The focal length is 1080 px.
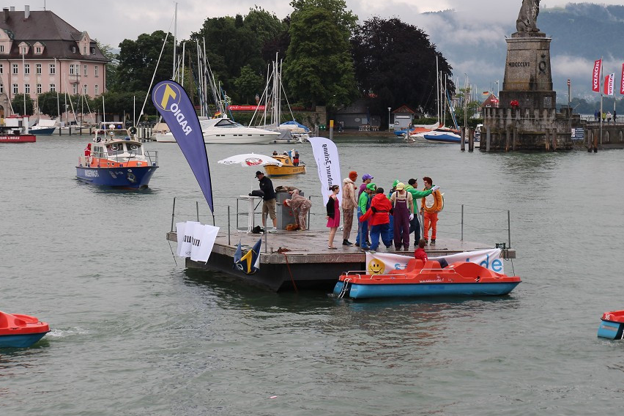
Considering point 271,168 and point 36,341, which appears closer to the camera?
point 36,341

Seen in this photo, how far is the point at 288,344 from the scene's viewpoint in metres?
21.3

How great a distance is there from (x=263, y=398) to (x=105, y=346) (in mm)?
4801

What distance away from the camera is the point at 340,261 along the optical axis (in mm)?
25381

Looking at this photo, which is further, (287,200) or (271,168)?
(271,168)

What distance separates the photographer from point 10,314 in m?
21.8

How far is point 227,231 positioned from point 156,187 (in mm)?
30837

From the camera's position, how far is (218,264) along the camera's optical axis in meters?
28.9

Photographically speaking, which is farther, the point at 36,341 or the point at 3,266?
the point at 3,266

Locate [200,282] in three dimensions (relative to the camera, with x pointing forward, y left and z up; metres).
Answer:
(28.17, 2.91, -1.94)

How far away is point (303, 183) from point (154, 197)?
11.6 meters

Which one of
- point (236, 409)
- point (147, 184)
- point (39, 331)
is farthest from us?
point (147, 184)

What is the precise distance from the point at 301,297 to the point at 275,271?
39.7 inches

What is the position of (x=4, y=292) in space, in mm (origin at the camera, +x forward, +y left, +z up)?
(27256, 7734, -2127)

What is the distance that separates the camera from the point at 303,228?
29.8 m

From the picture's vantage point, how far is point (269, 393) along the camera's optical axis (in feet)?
59.3

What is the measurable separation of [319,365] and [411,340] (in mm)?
2486

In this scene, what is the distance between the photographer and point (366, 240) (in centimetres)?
2606

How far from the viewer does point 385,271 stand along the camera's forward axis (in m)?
24.9

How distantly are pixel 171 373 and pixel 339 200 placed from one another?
28.8ft

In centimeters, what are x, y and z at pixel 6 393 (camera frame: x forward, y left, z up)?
(1807, 510, -310)

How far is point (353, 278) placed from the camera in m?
24.5

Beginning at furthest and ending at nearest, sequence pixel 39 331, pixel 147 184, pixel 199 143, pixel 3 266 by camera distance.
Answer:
pixel 147 184 > pixel 3 266 > pixel 199 143 > pixel 39 331
